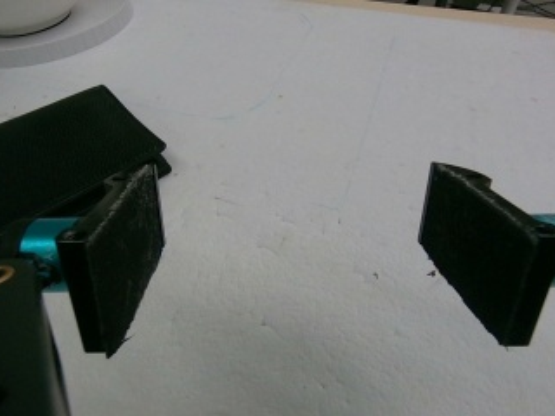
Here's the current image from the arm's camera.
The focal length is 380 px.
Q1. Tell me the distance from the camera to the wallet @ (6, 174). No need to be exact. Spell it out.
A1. One hundred eighty-nine millimetres.

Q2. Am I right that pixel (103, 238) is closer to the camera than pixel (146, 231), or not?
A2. Yep.

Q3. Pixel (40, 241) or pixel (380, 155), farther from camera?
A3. Pixel (380, 155).

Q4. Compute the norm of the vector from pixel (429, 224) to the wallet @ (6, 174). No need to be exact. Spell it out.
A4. Two hundred three millimetres.

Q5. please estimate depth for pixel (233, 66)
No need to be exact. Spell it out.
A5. Two hundred ninety-five millimetres.

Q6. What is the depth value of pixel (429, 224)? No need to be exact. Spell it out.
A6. One hundred sixteen millimetres.

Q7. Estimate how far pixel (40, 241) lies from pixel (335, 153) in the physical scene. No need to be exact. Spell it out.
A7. One hundred seventy-three millimetres.

